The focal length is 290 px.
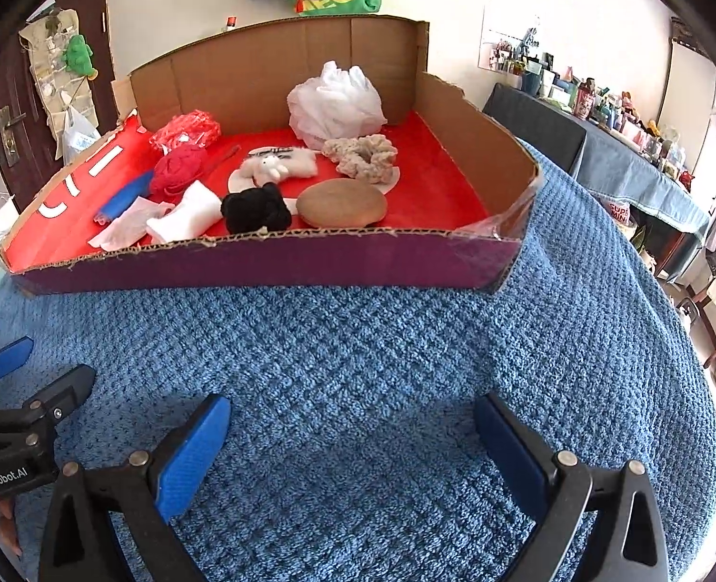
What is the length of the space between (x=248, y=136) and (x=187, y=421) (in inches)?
12.34

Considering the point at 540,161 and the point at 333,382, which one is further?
the point at 540,161

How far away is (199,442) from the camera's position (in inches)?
2.89

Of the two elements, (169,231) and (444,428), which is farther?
(169,231)

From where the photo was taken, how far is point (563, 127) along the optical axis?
61.6 cm

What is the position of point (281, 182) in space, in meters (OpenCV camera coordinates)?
(-0.057, -0.081, 0.202)

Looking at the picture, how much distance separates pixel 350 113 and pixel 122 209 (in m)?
0.22

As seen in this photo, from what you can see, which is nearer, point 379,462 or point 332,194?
point 379,462

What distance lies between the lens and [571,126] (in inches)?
22.90

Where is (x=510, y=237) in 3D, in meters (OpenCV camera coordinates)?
(0.059, -0.022, 0.101)

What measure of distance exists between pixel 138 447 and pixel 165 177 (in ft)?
0.64

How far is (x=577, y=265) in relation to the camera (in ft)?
0.52

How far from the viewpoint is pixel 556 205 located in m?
0.21

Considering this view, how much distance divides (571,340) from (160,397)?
7.72 inches

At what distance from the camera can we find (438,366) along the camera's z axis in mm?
112

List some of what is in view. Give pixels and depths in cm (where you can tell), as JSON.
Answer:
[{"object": "small white plush", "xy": [276, 165], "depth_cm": 18.9}, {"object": "box", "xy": [267, 264], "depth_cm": 11.5}, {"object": "cluttered table", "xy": [628, 163]}, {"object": "beige scrunchie", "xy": [363, 155], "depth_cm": 20.7}]

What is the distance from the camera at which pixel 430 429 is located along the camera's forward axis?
0.10 meters

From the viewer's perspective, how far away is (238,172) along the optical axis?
0.713 feet
